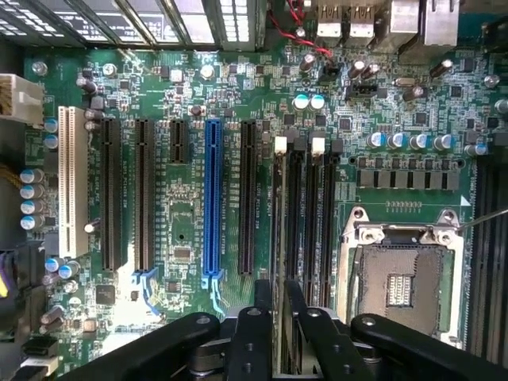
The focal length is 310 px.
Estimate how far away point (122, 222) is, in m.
0.191
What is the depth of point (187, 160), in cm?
18.6
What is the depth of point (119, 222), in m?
0.189
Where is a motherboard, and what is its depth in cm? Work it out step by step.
Pixel: (207, 174)
Edge pixels: (37, 211), (473, 204)
Apparent size = √((473 − 37)² + (211 − 204)²) = 436 px
Physical size ≈ 26.7 cm
Depth = focal length × physical size / apparent size = 310 × 26.7 / 436 = 19.0 cm
